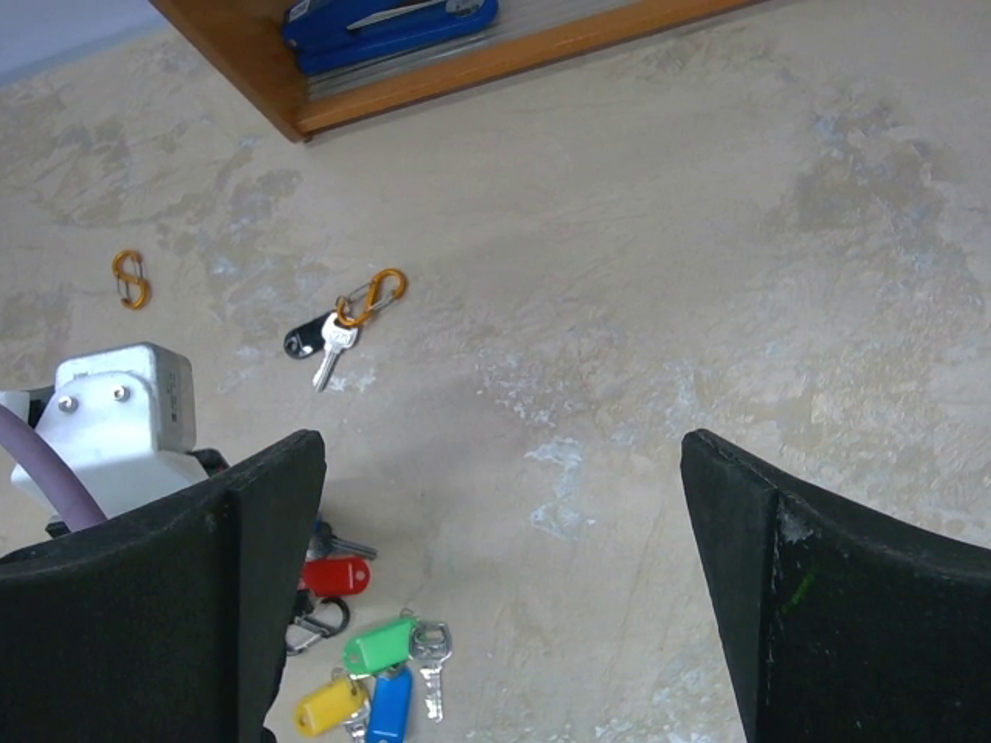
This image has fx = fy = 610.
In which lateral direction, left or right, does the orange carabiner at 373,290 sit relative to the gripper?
It's left for the orange carabiner at 373,290.
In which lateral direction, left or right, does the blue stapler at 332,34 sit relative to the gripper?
It's left for the blue stapler at 332,34.
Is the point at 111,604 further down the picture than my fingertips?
Yep.
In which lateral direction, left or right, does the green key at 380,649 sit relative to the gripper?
It's left for the green key at 380,649.
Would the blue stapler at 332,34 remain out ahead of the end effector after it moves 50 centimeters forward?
Nope.
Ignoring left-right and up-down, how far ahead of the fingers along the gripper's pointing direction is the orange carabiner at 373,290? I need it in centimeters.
Looks like 22.0 centimeters.
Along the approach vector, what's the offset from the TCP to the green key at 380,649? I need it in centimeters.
1.6 centimeters.
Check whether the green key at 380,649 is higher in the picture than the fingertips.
Nope.
